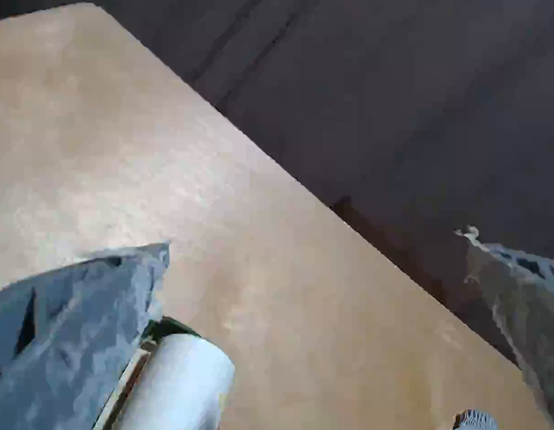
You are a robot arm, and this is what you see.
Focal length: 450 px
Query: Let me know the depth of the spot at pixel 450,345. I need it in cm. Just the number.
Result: 44.4
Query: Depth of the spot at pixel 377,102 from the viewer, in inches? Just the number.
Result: 39.9
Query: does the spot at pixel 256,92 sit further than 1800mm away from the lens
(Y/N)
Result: N
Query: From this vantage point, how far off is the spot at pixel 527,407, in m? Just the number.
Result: 0.461
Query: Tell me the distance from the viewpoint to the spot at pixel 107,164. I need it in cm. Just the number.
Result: 31.0
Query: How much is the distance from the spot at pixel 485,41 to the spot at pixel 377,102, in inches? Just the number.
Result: 11.1
